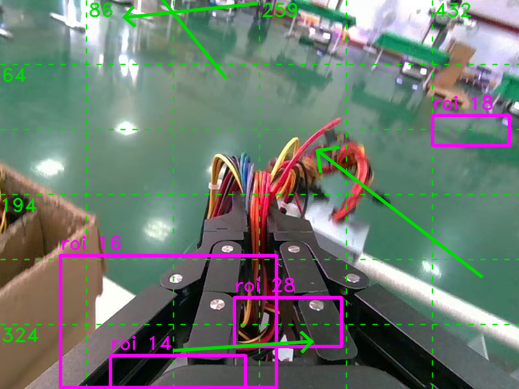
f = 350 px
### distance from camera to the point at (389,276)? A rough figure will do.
22 inches

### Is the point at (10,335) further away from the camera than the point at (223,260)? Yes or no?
yes

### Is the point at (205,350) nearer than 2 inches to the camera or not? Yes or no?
no

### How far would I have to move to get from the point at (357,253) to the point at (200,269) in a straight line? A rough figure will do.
14 inches

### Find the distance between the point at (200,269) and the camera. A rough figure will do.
4 inches

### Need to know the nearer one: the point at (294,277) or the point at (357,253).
the point at (294,277)

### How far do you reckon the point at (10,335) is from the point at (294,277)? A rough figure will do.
14 inches

